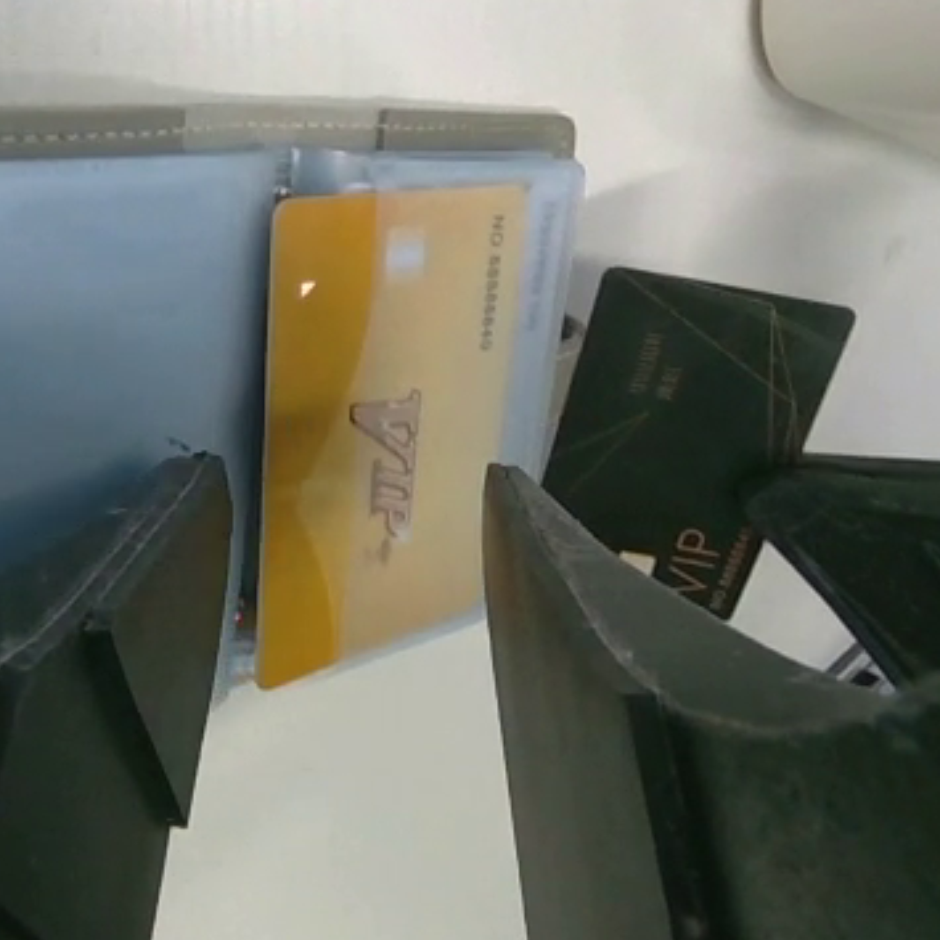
<question>Looking at this image, would you say the gold card at (390, 284) sits within 0.02 metres of the gripper's fingertips in a direct line? Write 1 for yes and 0 for no.</question>
<answer>0</answer>
<question>Horizontal direction for moving the gold card at (390, 284) to the dark credit card at (697, 390)? (left/right)</question>
<answer>right</answer>
